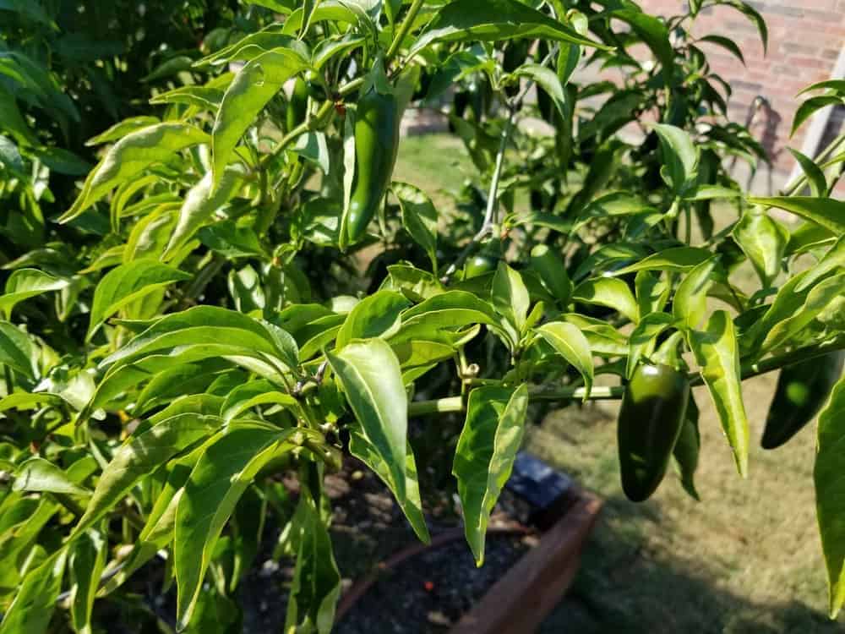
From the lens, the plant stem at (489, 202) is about 67.4 centimeters away.
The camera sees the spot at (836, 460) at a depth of 43.9 centimeters.
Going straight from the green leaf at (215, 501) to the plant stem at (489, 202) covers 29.1 centimeters.
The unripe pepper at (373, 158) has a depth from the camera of 51.0 centimeters.
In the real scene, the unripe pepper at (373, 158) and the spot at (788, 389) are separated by 25.0 centimeters, point to point.
